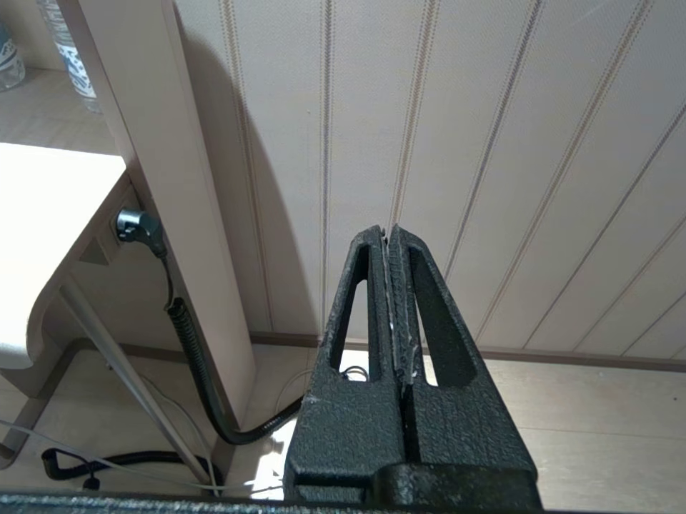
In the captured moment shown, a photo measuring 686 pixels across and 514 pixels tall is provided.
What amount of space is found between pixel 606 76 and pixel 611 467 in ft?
2.759

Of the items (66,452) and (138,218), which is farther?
(66,452)

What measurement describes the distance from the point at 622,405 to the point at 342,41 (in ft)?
3.498

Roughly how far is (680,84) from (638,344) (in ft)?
2.252

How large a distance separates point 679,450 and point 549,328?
0.390m

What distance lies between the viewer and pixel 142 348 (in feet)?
3.930

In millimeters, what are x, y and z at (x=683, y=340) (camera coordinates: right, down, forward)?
(811, 198, 1082)

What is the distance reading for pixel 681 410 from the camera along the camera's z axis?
1.106 m

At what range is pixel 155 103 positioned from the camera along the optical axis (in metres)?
0.517

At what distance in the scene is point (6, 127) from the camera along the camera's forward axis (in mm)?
517

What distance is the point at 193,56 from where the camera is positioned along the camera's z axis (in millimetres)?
679

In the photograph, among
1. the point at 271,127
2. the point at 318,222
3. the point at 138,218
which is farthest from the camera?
the point at 318,222

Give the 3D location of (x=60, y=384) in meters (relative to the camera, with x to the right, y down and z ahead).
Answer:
(-0.697, 0.315, 1.132)

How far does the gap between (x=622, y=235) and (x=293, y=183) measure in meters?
0.635

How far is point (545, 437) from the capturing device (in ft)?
3.485

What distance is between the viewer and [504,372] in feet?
3.886

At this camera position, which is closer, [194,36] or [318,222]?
[194,36]

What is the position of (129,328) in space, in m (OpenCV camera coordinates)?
(-0.526, 0.177, 1.135)

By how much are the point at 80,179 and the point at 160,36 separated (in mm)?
200

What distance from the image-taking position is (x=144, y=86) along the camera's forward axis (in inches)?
19.25

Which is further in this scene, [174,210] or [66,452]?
[66,452]

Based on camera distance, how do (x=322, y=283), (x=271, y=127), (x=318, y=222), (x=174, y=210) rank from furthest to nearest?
(x=322, y=283) > (x=318, y=222) > (x=271, y=127) > (x=174, y=210)

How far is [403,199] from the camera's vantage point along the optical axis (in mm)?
853
